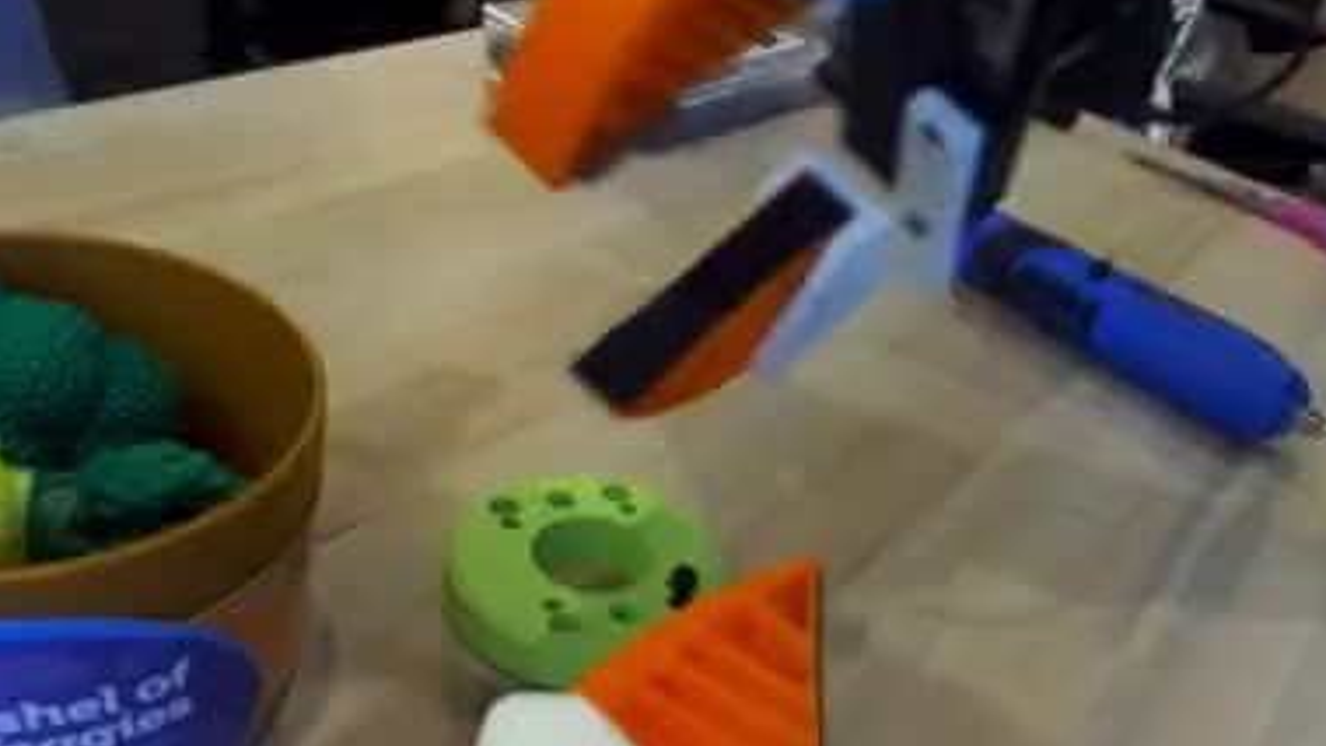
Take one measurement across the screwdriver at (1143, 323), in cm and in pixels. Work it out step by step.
Actual span ~ 4.4 cm
Endpoints: (1118, 375), (1160, 290)
Span in the image = sqrt((1160 - 1118)**2 + (375 - 290)**2) = 95 px
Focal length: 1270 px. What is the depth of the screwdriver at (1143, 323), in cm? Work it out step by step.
Distance from the camera = focal length * actual span / span in the image = 1270 * 4.4 / 95 = 58.8 cm
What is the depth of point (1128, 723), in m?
0.426
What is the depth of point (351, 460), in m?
0.444
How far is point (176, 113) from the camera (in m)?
0.621
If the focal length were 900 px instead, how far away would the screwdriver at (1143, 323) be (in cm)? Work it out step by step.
Distance from the camera = focal length * actual span / span in the image = 900 * 4.4 / 95 = 41.7 cm
